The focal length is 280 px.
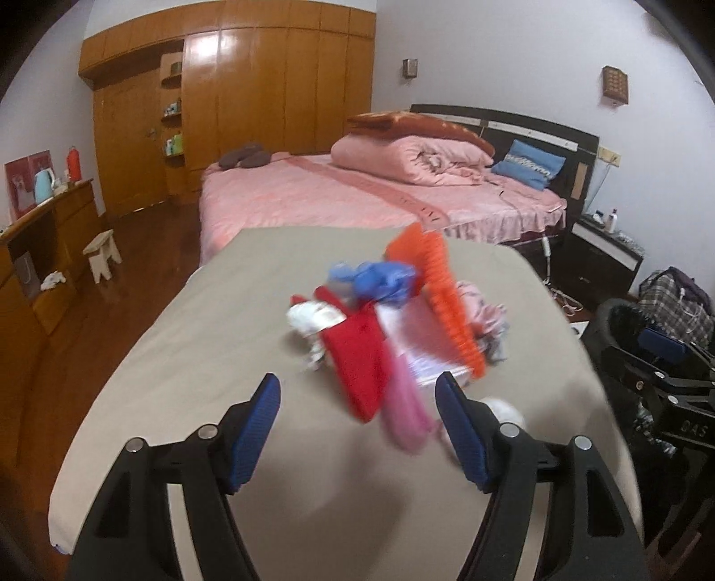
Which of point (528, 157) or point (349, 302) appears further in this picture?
point (528, 157)

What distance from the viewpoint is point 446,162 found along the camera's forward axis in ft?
3.63

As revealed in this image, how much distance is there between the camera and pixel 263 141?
100.11 inches

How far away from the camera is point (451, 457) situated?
17.5 cm

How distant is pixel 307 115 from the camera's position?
2586mm

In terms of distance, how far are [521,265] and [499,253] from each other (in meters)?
0.05

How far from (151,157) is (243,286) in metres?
3.42

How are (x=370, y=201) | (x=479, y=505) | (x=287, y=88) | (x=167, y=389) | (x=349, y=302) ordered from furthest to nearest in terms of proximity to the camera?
(x=287, y=88)
(x=370, y=201)
(x=349, y=302)
(x=167, y=389)
(x=479, y=505)

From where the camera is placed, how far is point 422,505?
0.477 ft

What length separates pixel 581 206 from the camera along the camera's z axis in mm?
1241

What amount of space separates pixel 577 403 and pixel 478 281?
0.23 meters

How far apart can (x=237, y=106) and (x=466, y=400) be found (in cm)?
325.2

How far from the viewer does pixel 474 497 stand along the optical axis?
0.480 ft

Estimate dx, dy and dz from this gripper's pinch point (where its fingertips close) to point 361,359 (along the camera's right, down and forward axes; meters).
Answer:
(0.003, 0.004, 0.059)

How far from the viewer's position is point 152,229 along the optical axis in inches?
76.95

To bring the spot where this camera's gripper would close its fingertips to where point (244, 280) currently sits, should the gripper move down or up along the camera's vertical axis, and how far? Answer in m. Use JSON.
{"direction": "up", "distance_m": 0.067}

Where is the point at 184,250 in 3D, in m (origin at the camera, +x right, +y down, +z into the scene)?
(-1.225, -0.377, 1.634)

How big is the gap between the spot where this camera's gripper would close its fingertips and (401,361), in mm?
83

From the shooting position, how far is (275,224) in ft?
2.17

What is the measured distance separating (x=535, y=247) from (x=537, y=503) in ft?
4.61

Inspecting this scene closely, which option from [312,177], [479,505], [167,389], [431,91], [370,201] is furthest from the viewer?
[431,91]

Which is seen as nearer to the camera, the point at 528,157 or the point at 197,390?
the point at 197,390

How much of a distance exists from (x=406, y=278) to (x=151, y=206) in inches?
144.98

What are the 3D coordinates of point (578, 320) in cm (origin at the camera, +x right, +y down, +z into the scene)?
(117.5, 8.6, 110.6)

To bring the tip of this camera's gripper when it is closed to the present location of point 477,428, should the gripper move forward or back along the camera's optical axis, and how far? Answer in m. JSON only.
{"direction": "back", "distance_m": 0.057}

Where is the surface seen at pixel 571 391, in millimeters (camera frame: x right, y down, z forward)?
(230, 94, 217)

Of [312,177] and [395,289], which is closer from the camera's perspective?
[395,289]
